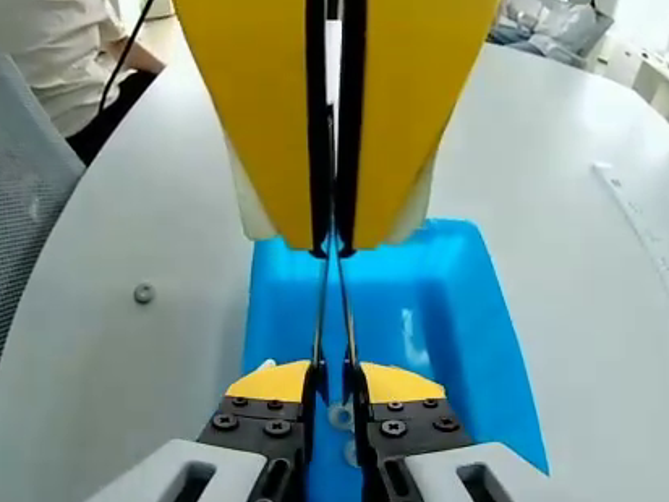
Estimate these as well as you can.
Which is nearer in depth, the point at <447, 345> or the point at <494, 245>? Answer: The point at <447, 345>.
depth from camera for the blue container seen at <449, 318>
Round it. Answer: 0.20 metres.
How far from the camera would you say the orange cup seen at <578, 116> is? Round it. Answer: No orange cup in view.
